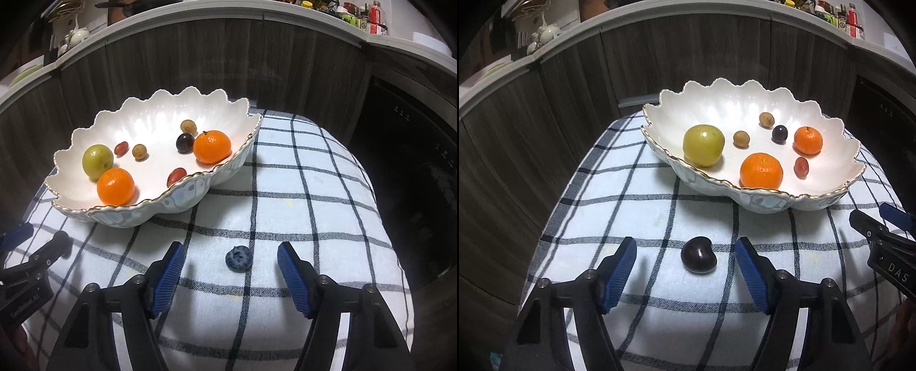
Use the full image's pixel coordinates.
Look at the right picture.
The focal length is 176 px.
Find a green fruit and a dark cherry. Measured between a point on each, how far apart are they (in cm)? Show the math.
Green fruit: at (703, 145), depth ~ 17.3 cm
Dark cherry: at (698, 254), depth ~ 12.3 cm
Gap across the image ~ 9.5 cm
Depth gap = 17.3 - 12.3 = 5.0 cm
Distance = sqrt(gap across the image**2 + depth gap**2) = sqrt(9.5**2 + 5.0**2) = 10.7 cm
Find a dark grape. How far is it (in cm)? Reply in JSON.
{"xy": [779, 134], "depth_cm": 22.0}
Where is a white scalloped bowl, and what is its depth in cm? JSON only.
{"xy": [830, 137], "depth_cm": 18.4}
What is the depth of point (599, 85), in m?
0.539
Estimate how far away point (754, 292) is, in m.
0.073
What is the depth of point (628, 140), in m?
0.267
